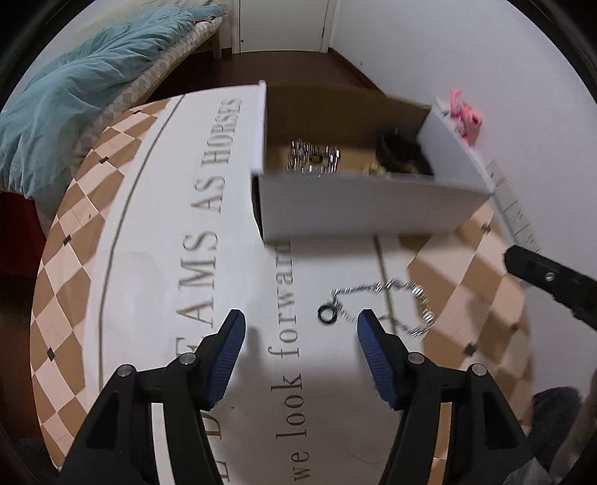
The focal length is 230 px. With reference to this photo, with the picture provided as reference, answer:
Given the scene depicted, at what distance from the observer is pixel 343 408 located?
12.3 centimetres

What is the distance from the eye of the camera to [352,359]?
13.8 centimetres

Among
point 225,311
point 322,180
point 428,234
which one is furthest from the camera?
point 428,234

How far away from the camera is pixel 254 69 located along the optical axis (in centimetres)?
128.8

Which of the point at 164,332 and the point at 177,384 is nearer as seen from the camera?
the point at 177,384

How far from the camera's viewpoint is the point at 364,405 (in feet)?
0.408

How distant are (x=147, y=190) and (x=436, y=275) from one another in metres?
0.277

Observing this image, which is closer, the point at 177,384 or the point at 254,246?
the point at 177,384

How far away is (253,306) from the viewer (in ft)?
0.486

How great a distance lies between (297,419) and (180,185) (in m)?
0.212

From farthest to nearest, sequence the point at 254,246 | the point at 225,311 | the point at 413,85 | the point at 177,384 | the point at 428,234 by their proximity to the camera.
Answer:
the point at 413,85
the point at 428,234
the point at 254,246
the point at 225,311
the point at 177,384

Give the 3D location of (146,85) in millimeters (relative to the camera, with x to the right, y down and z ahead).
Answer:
(-413, -449, 380)

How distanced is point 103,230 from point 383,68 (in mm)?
1578

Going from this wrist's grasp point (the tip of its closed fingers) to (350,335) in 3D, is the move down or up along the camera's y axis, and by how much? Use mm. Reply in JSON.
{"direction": "down", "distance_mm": 20}

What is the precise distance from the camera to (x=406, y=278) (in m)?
0.168

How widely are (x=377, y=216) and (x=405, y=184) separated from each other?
0.121 ft

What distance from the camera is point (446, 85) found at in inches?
24.30

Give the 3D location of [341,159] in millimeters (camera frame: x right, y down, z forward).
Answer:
(42, -96, 215)

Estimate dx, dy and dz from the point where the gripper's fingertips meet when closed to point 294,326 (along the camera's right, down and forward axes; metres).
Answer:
(-0.003, 0.013, 0.015)

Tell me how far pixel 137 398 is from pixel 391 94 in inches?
59.35

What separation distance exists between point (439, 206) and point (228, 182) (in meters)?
0.176

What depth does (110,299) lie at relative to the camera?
134 mm

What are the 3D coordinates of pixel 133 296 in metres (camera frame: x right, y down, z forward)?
(-0.127, 0.032, 0.138)

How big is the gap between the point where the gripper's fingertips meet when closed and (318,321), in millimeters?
24

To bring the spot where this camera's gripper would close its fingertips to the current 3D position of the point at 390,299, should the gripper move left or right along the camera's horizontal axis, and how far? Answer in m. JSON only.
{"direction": "right", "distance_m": 0.068}

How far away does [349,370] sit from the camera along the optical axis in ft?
0.442

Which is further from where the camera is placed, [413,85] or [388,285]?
[413,85]
